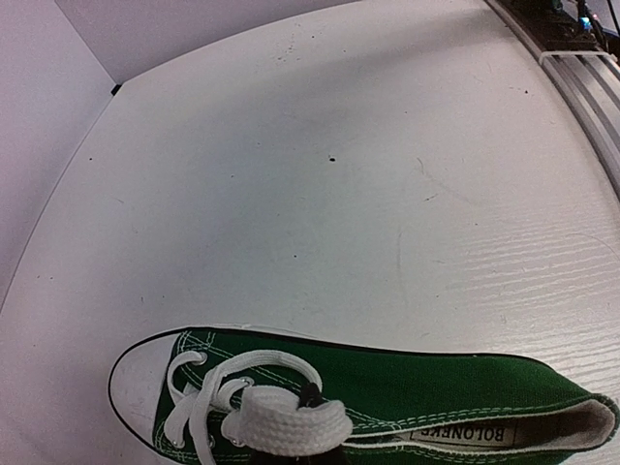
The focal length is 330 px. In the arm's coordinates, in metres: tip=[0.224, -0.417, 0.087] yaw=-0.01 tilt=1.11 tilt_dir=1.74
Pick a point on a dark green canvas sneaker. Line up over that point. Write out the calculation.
Dark green canvas sneaker: pixel (207, 396)
Where the gripper would land: (333, 404)
Error right in the picture ≈ -0.058 m
Error up in the picture ≈ 0.002 m
Picture right, in the arm's axes = (cos(yaw), sin(yaw)) = (cos(-0.01), sin(-0.01)) = (1.000, -0.010)
Picture up, in the arm's axes = (-sin(yaw), cos(yaw)) = (0.010, 1.000)
Move = error right × picture right + error up × picture up = -0.058 × (1.000, -0.010) + 0.002 × (0.010, 1.000) = (-0.058, 0.003) m
Goal = tip + move = (0.224, -0.417) + (-0.058, 0.003) = (0.166, -0.414) m
Length of the move = √((-0.058)² + 0.003²) = 0.058 m
Lined up before moving (within 0.02 m)? 0.058 ≥ 0.02, so no
